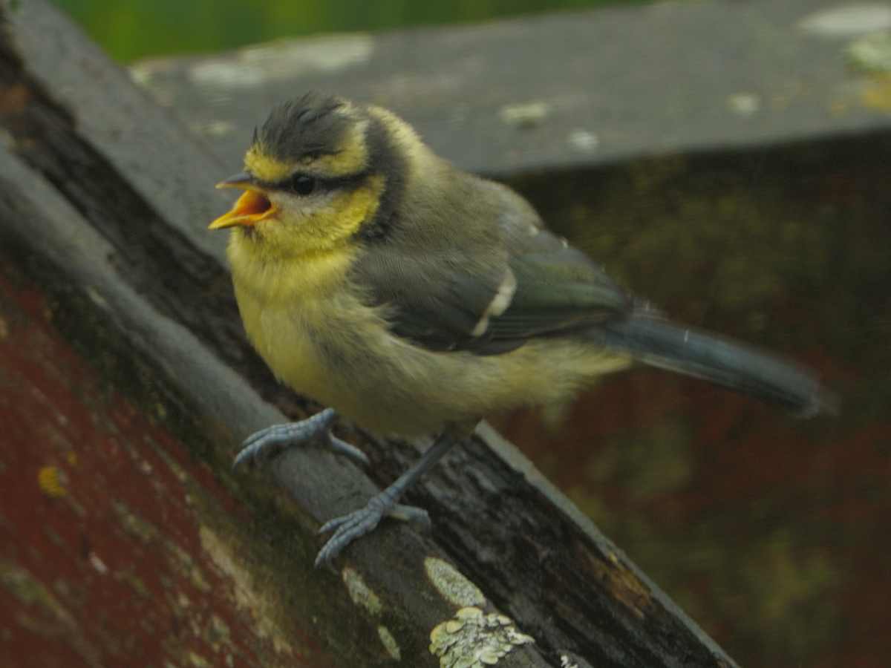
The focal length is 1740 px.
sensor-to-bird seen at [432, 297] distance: 29.5cm
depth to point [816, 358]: 28.8cm
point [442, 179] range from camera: 30.1cm
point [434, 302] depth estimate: 29.5cm
